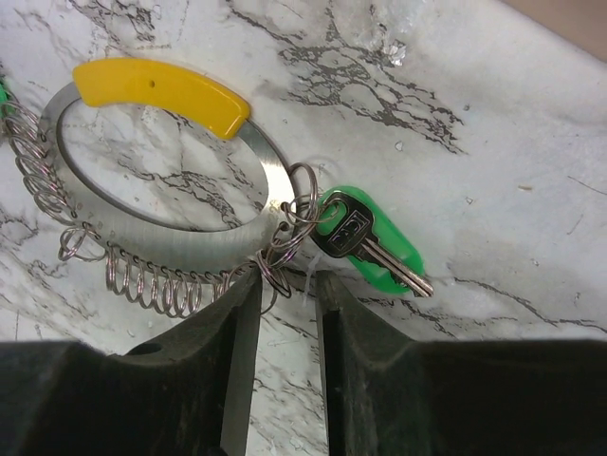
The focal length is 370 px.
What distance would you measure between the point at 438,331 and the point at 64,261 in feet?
0.649

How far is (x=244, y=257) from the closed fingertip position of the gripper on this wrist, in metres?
0.026

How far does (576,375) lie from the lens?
0.032 metres

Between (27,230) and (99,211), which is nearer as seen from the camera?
(99,211)

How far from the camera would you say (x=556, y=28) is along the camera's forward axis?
102mm

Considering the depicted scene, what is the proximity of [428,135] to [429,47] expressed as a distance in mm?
27

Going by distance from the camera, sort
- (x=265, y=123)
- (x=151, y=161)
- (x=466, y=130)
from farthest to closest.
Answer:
(x=151, y=161) → (x=265, y=123) → (x=466, y=130)

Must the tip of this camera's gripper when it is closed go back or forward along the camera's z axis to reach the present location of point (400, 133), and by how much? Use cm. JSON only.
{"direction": "back", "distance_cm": 2.3}

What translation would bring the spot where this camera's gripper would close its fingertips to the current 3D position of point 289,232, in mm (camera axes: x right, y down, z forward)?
(1, -17, 3)

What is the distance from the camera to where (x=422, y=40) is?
0.116 m

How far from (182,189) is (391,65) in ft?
0.325

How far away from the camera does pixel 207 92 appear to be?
14.0cm

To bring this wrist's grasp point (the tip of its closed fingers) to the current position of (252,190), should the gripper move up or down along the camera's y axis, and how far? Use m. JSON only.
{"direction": "up", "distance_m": 0.034}

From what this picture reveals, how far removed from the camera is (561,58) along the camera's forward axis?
10.6cm

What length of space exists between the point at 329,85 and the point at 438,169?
0.047 metres

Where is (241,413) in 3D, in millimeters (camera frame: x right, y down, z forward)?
(-17, 48, 97)

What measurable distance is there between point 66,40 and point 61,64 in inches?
0.44

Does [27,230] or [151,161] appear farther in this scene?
[27,230]

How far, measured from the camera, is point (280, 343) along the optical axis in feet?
0.570

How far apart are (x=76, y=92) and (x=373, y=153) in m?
0.135

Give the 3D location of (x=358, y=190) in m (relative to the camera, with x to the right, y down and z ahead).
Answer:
(0.020, -0.014, 0.137)

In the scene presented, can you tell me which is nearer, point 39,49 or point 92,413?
point 92,413

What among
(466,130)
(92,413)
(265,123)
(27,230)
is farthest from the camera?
(27,230)

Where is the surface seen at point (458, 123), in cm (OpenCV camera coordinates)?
(4.9, -3.4, 12.0)

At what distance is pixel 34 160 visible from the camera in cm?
18.6

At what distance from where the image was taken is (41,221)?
201mm

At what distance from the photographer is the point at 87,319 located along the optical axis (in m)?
0.216
